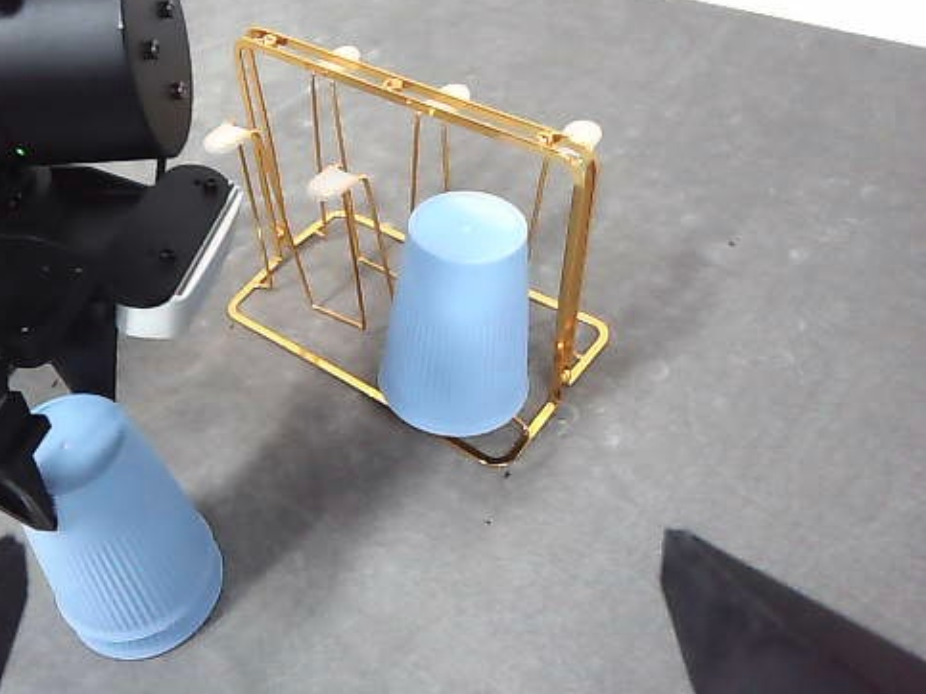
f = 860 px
Query: Tell me whether the blue cup located at x=129, y=562 sits left of the fingers. True or false?
Result: True.
